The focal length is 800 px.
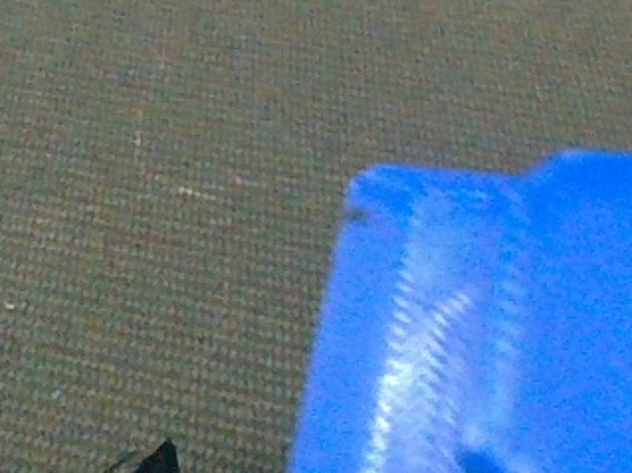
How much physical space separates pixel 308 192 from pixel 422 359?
93mm

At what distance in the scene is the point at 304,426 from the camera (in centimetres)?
6.5

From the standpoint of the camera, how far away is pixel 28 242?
6.07 inches

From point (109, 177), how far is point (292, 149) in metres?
0.035

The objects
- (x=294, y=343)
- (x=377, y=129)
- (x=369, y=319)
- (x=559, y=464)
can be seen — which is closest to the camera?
(x=559, y=464)

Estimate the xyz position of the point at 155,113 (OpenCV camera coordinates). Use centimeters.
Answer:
(-3.1, -2.4, 17.0)

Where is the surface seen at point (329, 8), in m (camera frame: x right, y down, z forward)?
(0.004, -0.050, 0.183)

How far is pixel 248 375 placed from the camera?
0.133 meters

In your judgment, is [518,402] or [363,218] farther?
[363,218]

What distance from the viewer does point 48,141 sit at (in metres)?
0.168

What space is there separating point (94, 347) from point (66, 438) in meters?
0.016

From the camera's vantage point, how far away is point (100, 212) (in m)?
0.157

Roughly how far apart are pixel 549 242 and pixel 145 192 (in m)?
0.112

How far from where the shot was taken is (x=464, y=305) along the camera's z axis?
0.211 feet

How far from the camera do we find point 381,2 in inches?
7.17

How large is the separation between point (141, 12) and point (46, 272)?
67 millimetres

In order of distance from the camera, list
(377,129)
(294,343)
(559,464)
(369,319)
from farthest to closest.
(377,129) > (294,343) > (369,319) > (559,464)

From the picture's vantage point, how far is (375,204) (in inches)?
2.89

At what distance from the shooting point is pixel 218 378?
0.437ft

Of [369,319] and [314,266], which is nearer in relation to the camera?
[369,319]

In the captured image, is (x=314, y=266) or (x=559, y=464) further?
(x=314, y=266)

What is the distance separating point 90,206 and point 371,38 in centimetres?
6.8

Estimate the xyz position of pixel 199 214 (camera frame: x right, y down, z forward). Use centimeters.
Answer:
(-2.1, -0.4, 15.4)
